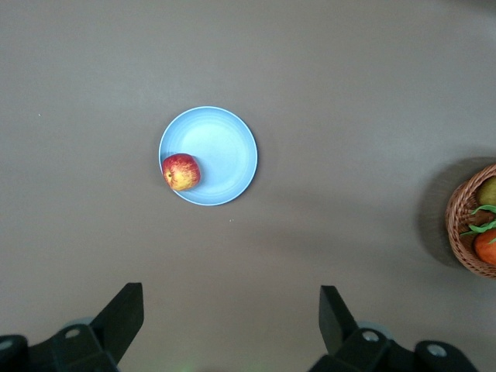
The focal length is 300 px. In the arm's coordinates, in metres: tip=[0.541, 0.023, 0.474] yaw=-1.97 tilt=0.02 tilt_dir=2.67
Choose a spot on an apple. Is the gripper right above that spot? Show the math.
Apple: at (180, 167)
Spot straight below the gripper: (246, 194)
Error right in the image ≈ -0.122 m
Error up in the image ≈ 0.061 m
Image right, in the arm's axes = (cos(yaw), sin(yaw)) = (cos(-1.97), sin(-1.97)) = (-0.389, -0.921)
Image up, in the arm's axes = (-sin(yaw), cos(yaw)) = (0.921, -0.389)
Move = error right × image right + error up × image up = -0.122 × (-0.389, -0.921) + 0.061 × (0.921, -0.389) = (0.104, 0.089) m
New position = tip + move = (0.541, 0.023) + (0.104, 0.089) = (0.645, 0.112) m
Distance to move = √(0.104² + 0.089²) = 0.137 m
Lined up (within 0.02 m)? 0.137 ≥ 0.02, so no
